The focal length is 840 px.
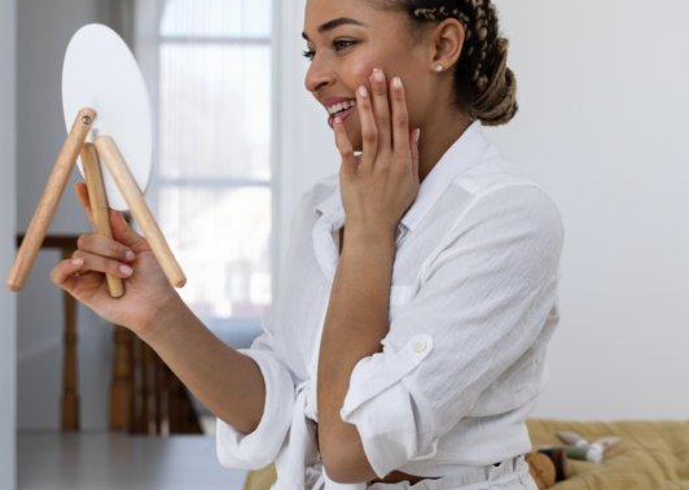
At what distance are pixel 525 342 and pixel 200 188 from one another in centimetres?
576

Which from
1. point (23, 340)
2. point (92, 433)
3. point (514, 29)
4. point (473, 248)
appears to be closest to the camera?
point (473, 248)

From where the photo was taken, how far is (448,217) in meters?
0.95

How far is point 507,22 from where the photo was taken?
8.70 ft

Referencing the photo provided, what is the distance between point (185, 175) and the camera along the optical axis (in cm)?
648

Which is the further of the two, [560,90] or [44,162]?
[44,162]

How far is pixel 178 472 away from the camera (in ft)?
10.6

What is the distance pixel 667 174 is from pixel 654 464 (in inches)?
45.4

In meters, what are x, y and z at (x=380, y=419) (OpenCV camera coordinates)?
(0.03, 0.17, 0.81)

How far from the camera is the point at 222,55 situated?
21.3ft

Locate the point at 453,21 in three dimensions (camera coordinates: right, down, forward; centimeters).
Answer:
(13, -27, 103)

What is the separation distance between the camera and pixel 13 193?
2790mm

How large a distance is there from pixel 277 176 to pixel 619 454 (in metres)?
1.34

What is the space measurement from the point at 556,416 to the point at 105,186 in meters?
2.24

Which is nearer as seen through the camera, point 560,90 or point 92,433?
point 560,90

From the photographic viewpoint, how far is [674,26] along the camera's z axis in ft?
8.61

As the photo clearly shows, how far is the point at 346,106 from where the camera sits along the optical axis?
1.05 meters

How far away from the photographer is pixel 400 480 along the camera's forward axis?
969mm

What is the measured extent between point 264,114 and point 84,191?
5687mm

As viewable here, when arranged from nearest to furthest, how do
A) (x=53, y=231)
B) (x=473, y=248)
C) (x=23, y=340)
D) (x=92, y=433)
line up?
(x=473, y=248) → (x=92, y=433) → (x=23, y=340) → (x=53, y=231)

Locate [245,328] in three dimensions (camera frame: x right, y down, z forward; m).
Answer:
(-0.77, 0.65, 6.52)

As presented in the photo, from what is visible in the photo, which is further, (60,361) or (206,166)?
(206,166)

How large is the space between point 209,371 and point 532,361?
0.39 meters
